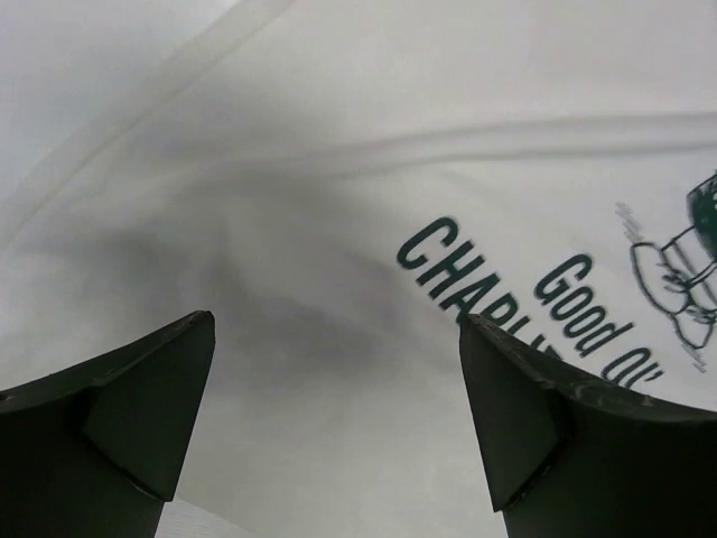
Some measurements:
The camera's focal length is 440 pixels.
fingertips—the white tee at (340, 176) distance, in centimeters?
6

